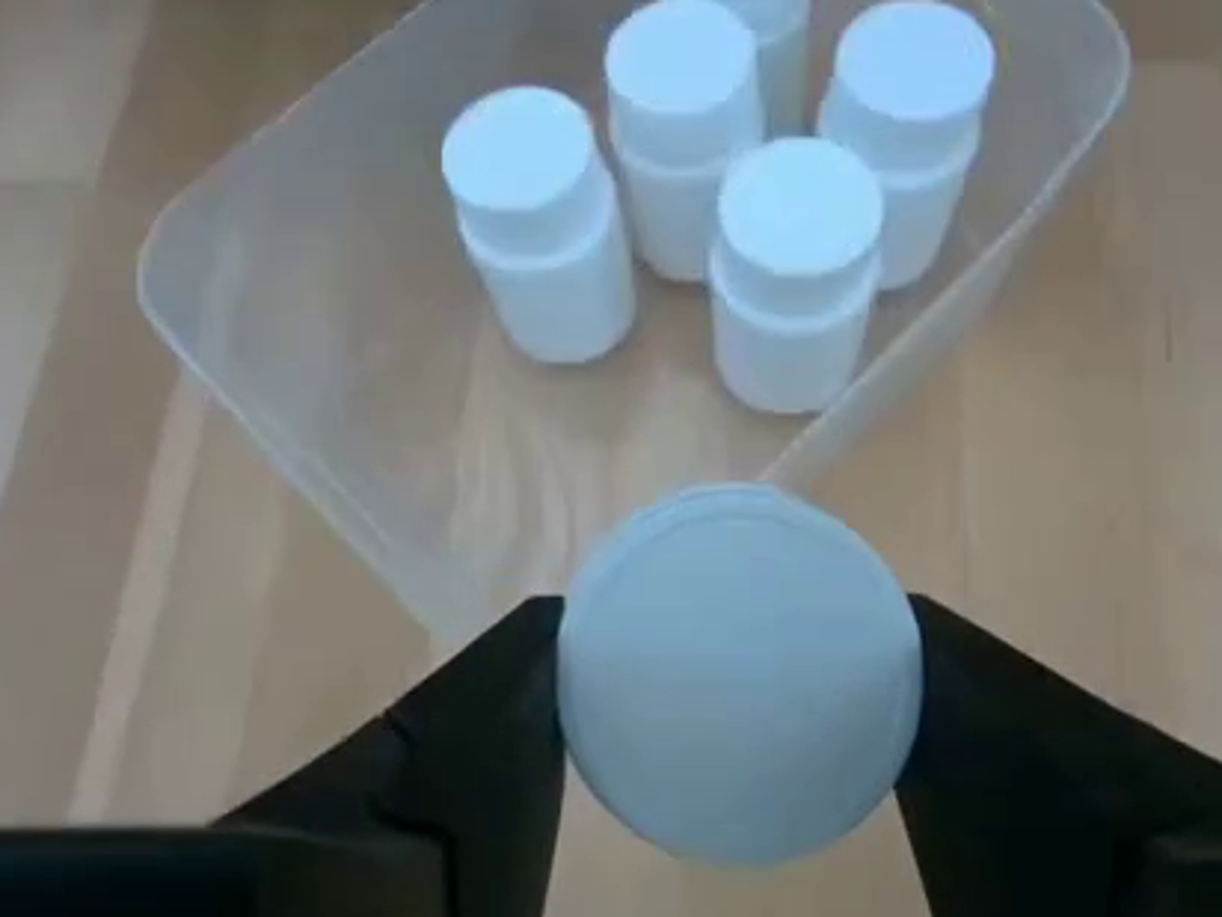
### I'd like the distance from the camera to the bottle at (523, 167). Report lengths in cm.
Roughly 21.9 cm

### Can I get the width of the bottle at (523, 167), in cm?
Roughly 3.8 cm

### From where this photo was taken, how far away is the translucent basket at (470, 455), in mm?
Roughly 274 mm

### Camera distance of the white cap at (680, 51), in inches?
Roughly 8.9 in

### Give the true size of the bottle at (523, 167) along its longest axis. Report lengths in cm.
Roughly 7.4 cm

